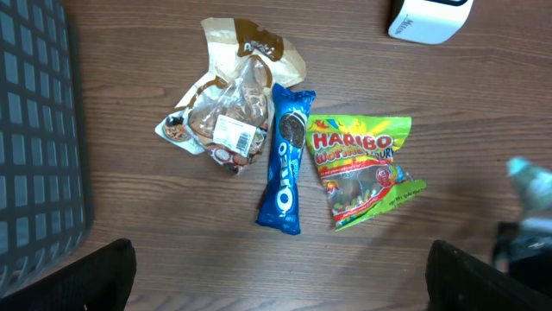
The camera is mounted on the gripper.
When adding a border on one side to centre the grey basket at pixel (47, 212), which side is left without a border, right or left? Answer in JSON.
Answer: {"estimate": "right"}
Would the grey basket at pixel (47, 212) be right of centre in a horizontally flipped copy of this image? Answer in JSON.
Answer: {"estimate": "yes"}
